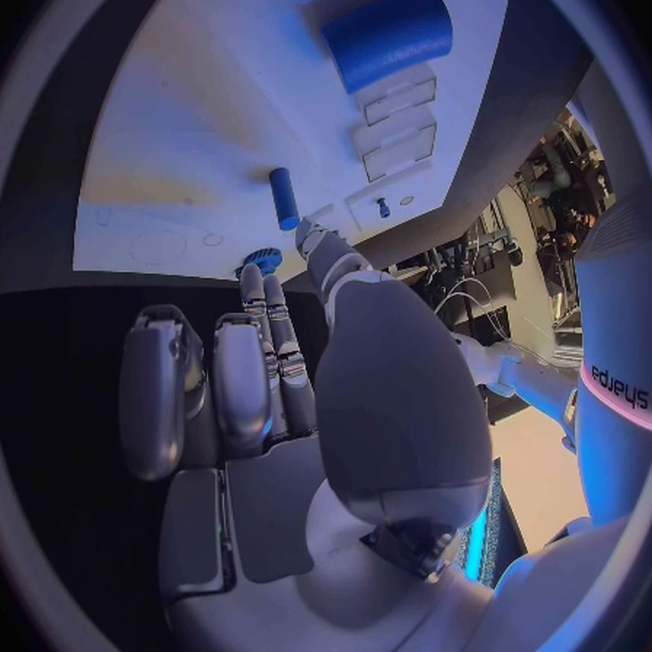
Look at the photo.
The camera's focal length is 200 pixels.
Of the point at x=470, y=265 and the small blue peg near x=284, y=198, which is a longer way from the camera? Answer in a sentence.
Seen from the camera, of the point at x=470, y=265 and the small blue peg near x=284, y=198 the further one is the point at x=470, y=265.
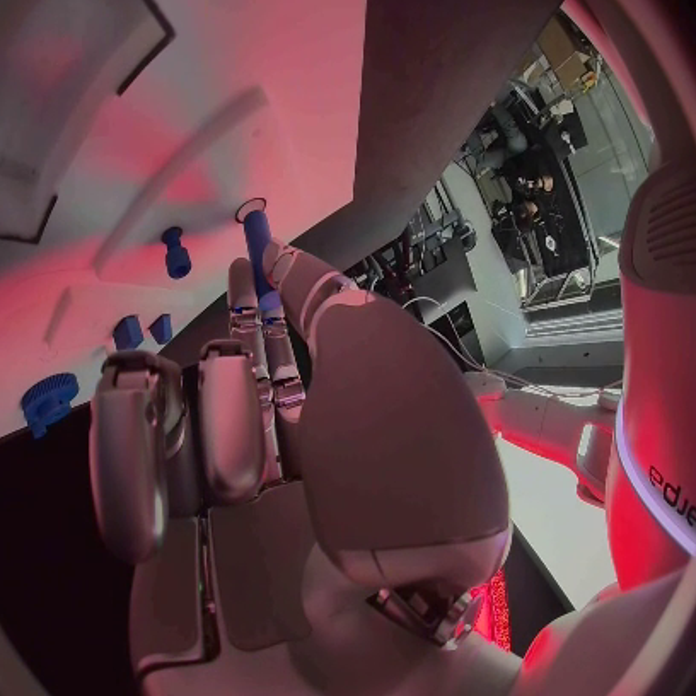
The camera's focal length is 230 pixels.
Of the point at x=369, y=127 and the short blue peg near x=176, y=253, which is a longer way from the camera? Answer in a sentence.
Seen from the camera, of the point at x=369, y=127 and the short blue peg near x=176, y=253 the further one is the point at x=369, y=127.
